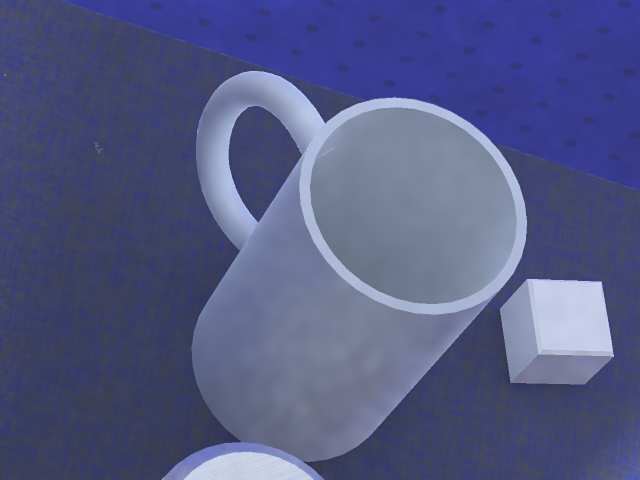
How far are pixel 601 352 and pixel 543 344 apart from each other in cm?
2.0

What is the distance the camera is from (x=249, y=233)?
73.0cm

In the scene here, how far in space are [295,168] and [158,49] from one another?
5.48 inches

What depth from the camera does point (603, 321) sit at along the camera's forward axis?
762mm

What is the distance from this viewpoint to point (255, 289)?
68.3 centimetres

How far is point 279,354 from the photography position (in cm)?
68.6

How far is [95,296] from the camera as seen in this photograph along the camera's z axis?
74.0 cm

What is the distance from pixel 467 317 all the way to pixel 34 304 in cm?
14.7

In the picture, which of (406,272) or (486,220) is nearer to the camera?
(486,220)

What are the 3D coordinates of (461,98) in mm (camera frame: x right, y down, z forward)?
(82, -82, 1411)

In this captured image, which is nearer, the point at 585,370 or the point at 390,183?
the point at 390,183

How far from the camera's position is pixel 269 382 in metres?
0.70

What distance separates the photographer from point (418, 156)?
691mm

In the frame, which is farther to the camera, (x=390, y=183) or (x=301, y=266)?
(x=390, y=183)

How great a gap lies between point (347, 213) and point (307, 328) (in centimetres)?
6.8

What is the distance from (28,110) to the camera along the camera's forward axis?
2.498 feet

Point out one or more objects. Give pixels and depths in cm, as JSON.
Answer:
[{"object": "block", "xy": [556, 332], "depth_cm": 75.5}]

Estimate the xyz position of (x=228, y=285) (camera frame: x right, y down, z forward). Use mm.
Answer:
(-27, 13, 710)
